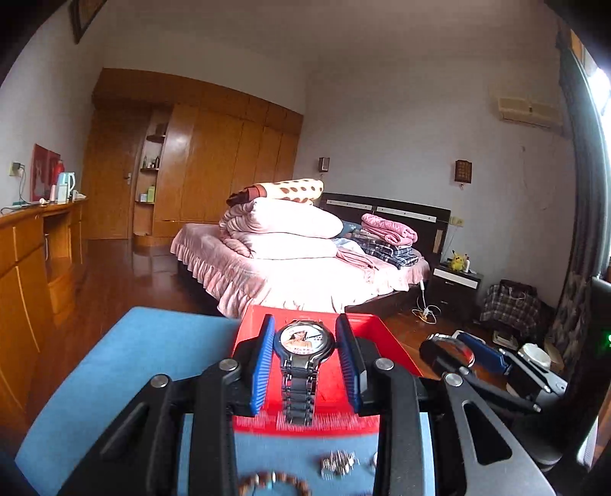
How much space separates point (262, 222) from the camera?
1.145m

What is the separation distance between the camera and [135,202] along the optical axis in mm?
2703

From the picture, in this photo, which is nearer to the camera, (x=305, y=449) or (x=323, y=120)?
(x=305, y=449)

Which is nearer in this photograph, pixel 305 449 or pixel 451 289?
pixel 305 449

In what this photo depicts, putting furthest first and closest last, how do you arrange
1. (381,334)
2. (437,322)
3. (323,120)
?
(323,120) → (437,322) → (381,334)

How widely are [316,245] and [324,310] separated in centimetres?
42.6

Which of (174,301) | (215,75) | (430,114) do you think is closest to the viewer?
(174,301)

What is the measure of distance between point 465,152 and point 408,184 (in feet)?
2.727

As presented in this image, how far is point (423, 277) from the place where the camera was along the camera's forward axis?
203.7 cm

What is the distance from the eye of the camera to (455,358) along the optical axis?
0.129m

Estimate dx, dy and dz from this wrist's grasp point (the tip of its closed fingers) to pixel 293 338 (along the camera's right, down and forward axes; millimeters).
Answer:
(-6, 4, -19)

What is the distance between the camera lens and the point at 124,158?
2.531 m

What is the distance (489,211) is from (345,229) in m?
1.668

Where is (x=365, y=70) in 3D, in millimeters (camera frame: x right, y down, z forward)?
(956, -3006, 2720)

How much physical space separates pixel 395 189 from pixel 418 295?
4.363 feet

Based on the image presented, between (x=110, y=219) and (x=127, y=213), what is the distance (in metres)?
0.309

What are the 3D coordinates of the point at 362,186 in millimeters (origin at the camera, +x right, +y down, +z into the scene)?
(765, -996, 2987)

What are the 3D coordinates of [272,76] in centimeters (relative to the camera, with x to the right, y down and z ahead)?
(-57.6, -318.4, 312.1)

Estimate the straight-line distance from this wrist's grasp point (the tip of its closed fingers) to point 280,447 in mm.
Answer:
190

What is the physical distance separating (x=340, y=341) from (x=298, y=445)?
20.1 cm

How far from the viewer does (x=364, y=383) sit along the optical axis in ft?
0.226

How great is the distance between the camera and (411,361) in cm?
29.2

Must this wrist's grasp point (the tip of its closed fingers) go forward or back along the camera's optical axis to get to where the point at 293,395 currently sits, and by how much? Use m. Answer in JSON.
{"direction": "back", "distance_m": 0.040}

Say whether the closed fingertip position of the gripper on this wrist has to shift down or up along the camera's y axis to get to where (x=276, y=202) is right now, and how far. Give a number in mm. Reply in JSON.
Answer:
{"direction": "up", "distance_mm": 335}

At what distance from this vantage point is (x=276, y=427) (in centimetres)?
20.9

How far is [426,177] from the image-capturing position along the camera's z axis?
2317 mm

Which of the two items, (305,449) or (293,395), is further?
(305,449)
